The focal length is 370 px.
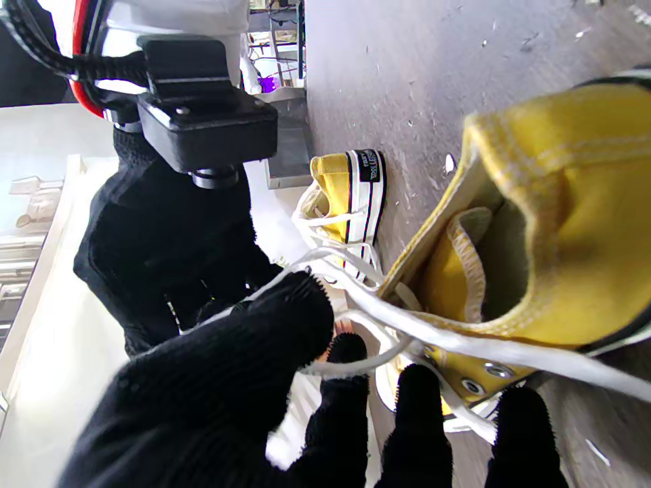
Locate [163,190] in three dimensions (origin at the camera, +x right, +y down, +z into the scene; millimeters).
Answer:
(-72, -24, 166)

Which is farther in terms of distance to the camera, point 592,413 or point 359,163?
point 359,163

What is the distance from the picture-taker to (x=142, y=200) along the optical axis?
0.161 meters

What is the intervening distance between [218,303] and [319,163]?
186 mm

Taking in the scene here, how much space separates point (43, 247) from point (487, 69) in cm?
77.0

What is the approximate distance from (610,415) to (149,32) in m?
0.195

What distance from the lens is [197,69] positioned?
115 millimetres

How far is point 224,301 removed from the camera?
0.191 m

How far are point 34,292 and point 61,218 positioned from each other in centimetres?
16.1

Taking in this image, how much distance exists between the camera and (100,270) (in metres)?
0.143

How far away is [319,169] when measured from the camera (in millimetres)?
333

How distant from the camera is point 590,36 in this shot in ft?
0.376

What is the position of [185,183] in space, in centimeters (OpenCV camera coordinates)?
(-6.5, -2.8, 17.2)

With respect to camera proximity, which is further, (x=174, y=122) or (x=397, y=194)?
(x=397, y=194)

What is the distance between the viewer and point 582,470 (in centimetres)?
13.0

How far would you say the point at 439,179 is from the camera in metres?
0.231

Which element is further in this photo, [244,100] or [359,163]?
[359,163]
